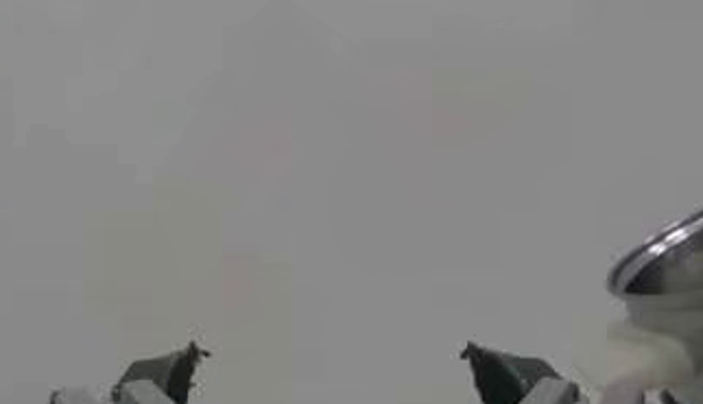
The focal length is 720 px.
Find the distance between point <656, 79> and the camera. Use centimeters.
approx. 69.6 cm

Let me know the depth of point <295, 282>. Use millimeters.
approx. 687 mm

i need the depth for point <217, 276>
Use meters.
approx. 0.685 m

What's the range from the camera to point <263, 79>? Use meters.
approx. 0.680 m

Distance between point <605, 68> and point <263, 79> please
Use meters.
approx. 0.324 m

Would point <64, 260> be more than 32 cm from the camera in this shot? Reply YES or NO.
YES

